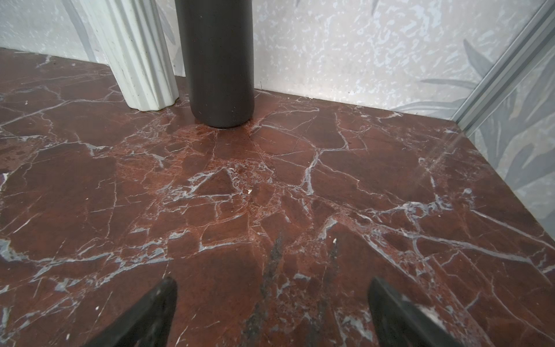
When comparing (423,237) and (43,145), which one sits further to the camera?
(43,145)

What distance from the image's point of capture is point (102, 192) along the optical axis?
0.683ft

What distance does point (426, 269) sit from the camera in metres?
0.183

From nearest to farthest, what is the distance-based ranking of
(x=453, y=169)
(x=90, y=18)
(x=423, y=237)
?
(x=423, y=237), (x=90, y=18), (x=453, y=169)

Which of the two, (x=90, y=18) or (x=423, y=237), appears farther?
(x=90, y=18)

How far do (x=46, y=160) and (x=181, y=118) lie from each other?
160mm

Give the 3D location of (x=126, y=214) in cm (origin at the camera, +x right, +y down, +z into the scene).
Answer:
(-14.3, 3.7, 19.4)

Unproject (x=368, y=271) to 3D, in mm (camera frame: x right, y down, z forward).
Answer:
(90, 82, 177)

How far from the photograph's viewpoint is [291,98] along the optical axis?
0.375 m

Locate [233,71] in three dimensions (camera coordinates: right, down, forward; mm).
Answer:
(-47, -123, 249)

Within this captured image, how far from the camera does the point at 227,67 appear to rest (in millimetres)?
243

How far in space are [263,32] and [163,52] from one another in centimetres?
18.3

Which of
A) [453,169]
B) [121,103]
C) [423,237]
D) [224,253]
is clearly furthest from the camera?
[121,103]

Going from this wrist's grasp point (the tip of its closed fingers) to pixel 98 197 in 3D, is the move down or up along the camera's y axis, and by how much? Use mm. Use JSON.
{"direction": "up", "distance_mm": 28}

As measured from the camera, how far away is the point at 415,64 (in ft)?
1.178

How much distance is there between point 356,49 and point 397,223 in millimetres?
304

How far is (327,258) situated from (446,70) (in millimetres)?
409

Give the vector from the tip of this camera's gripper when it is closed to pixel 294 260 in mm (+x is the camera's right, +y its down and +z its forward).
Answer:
(23, 23, 84)

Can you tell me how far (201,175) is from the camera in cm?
23.4

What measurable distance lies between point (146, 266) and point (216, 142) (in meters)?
0.163

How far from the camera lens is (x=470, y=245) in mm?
203

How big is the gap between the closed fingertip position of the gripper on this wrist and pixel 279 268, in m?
0.084

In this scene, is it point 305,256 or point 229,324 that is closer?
point 229,324

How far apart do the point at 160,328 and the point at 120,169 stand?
209 millimetres

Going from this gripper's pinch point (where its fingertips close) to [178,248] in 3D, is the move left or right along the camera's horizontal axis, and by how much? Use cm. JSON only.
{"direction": "left", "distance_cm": 8.2}

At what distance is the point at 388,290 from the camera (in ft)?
0.261

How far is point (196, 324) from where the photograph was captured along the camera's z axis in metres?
0.143
